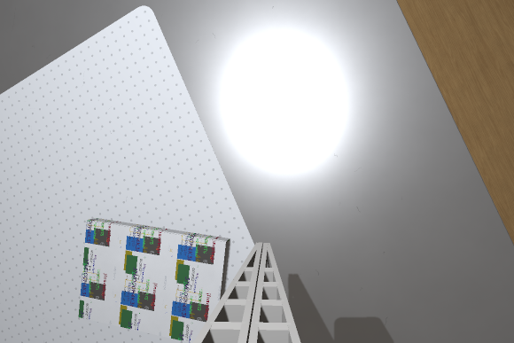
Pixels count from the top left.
Please say distance from gripper finger tip until the book @ [151, 277]. Reply in plain English.
Answer: The book @ [151, 277] sits 7.8 inches from the gripper's fingertips.
Sideways and up-down adjustment to point the claw at the surface at [20, 310]? Reply in plain English.
Answer: To aim the arm at the surface at [20, 310], jog it 14.2 inches to the left and 7.0 inches down.
Looking down from my wrist, is the surface at [203, 301] off to my left?
Answer: Yes.
